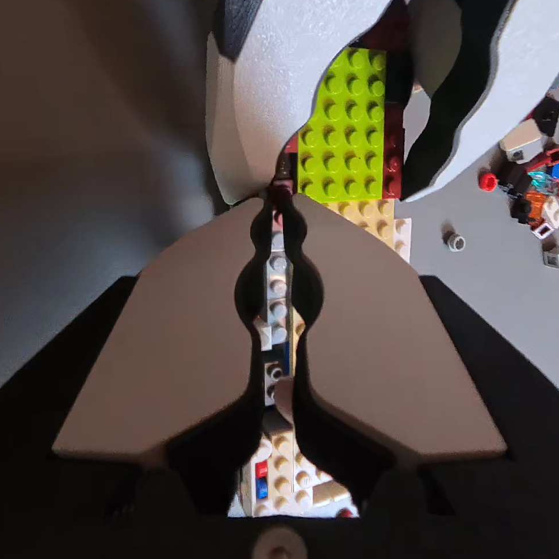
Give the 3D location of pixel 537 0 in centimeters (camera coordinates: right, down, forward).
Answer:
(5.9, -6.5, 9.9)

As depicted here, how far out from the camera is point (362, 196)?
0.497 feet

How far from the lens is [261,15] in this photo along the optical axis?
87mm

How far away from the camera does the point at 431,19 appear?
5.49 inches

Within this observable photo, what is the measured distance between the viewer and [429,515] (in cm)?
6.2

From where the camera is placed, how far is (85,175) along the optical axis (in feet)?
0.451

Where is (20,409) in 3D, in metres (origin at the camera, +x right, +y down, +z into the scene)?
(-0.039, 0.019, 0.072)

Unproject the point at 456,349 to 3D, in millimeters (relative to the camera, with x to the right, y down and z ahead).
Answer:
(30, 11, 81)

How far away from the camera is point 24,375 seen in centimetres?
7.6

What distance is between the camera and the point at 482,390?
0.243ft

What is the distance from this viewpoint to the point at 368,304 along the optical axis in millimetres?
90

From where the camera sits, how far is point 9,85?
0.123 meters
